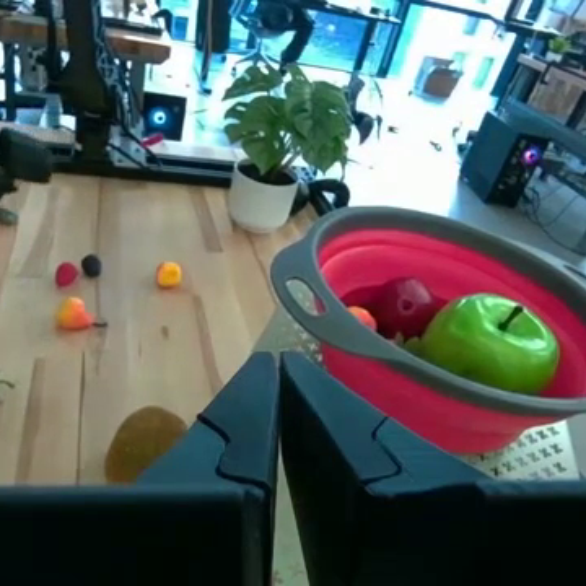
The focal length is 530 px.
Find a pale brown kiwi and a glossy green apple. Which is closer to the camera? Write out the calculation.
Pale brown kiwi: at (152, 430), depth ≈ 40.0 cm
Glossy green apple: at (489, 341), depth ≈ 29.2 cm
Depths: 29.2 < 40.0
Closer to the camera: glossy green apple
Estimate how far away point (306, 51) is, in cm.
474.4
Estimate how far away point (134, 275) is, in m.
0.633
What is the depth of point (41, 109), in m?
2.874
